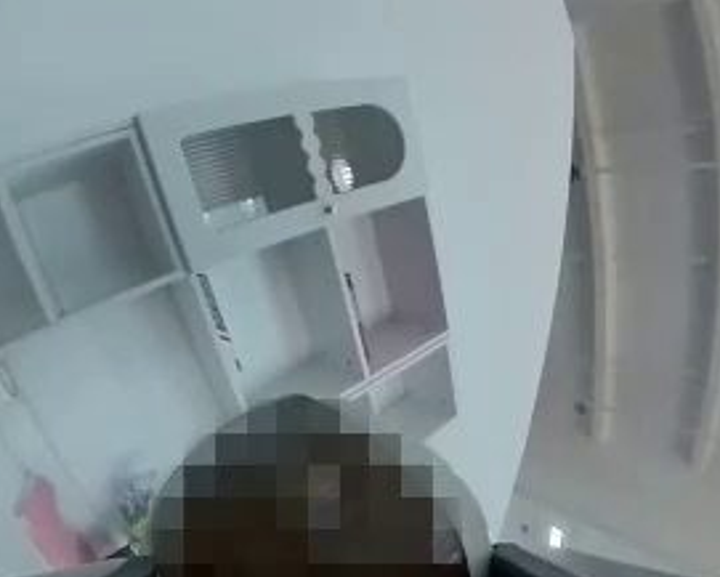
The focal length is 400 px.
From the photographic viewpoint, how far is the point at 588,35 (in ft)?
13.81

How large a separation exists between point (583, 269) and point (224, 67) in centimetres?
531.2

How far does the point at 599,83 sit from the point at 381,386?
4.93 m

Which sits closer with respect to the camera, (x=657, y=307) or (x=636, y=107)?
(x=636, y=107)

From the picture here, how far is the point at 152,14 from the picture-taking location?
872 mm

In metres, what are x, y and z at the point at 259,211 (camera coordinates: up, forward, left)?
(0.160, 0.802, 0.201)

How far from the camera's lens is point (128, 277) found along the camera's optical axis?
2.840 ft

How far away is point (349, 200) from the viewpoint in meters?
0.93

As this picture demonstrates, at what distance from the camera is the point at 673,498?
4.56 metres

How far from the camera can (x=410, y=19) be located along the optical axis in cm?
138.0

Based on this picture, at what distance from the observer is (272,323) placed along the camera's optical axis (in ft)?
3.62

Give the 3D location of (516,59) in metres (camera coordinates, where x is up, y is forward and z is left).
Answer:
(1.096, 1.793, -0.740)

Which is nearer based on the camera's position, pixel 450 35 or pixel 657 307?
pixel 450 35

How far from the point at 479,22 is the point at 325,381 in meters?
1.64

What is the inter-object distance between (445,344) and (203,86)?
0.97m

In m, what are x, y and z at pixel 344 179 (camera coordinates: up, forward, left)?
(0.251, 0.924, 0.034)

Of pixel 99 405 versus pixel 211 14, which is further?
pixel 211 14

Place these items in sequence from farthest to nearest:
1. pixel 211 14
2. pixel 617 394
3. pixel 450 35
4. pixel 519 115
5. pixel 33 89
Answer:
pixel 617 394
pixel 519 115
pixel 450 35
pixel 211 14
pixel 33 89

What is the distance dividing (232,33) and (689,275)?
534.3 cm

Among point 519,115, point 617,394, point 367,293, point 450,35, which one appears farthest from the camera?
point 617,394

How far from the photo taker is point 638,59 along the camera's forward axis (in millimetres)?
3901

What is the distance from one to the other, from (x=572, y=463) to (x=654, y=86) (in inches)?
211.50

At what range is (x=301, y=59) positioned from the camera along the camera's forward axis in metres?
1.13
